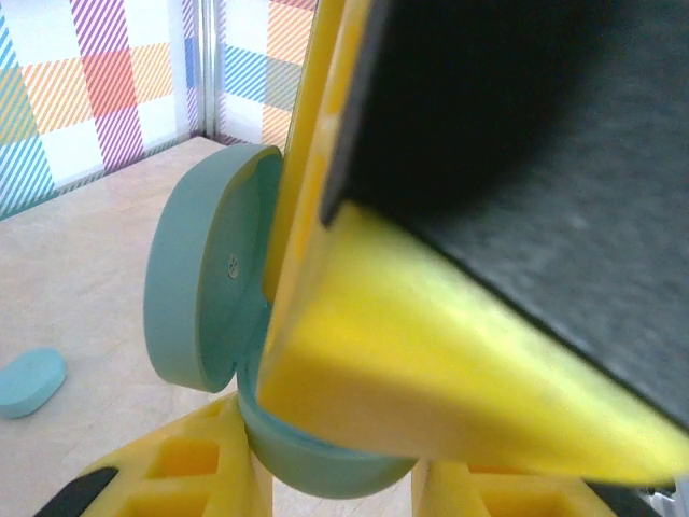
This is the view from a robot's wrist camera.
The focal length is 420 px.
What's the camera depth reading for the teal charging case at column 312, row 452? (Unit: cm) Answer in JSON. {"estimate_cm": 6.4}
how far the point at column 151, row 319 from the teal charging case at column 312, row 452
(Unit: cm) Answer in JSON. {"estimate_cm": 3.1}
Is the distance from the camera to the point at column 132, row 410 greater than the distance to the point at column 84, row 182? Answer in JSON. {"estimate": false}
